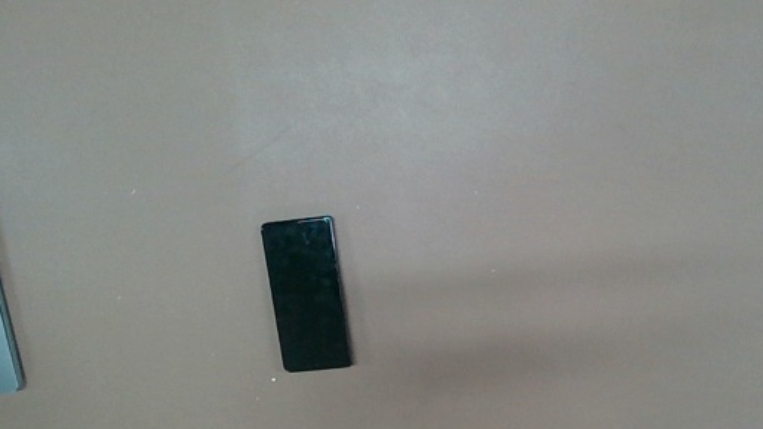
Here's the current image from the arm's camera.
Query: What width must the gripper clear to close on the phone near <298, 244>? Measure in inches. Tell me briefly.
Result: Measured across, the phone near <298, 244> comes to 2.8 in.
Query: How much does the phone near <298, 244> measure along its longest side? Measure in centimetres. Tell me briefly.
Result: Along its longest axis, the phone near <298, 244> measures 15.5 cm.
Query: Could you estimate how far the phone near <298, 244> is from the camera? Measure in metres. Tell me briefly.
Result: The estimated depth of the phone near <298, 244> from the camera is 0.573 m.
